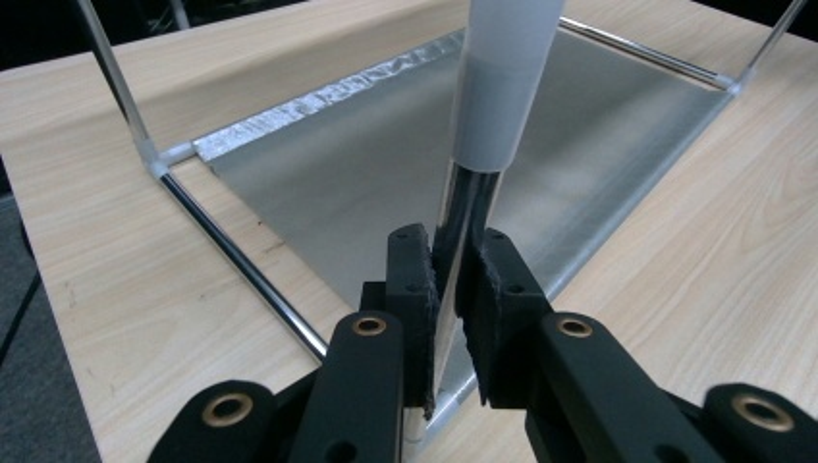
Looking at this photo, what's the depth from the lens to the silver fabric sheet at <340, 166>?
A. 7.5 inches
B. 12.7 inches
B. 12.7 inches
